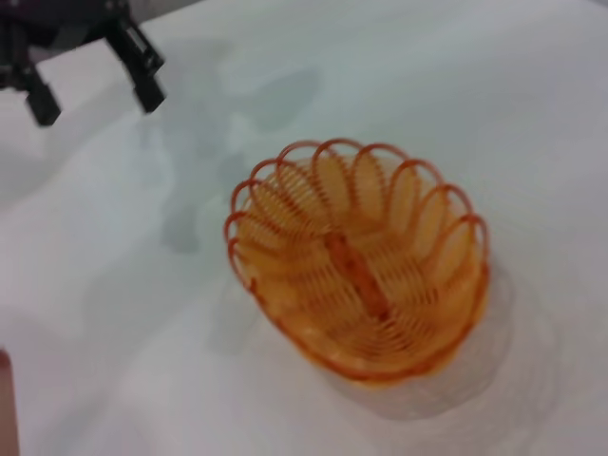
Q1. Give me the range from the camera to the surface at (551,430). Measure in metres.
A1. 0.289 metres

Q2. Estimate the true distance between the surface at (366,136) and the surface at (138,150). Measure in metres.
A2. 0.206 metres

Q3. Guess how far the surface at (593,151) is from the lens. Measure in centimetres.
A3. 42.5 centimetres

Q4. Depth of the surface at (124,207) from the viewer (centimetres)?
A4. 46.9 centimetres

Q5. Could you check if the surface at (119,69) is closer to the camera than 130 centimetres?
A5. yes

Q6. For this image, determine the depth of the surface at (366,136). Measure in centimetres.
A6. 48.4 centimetres

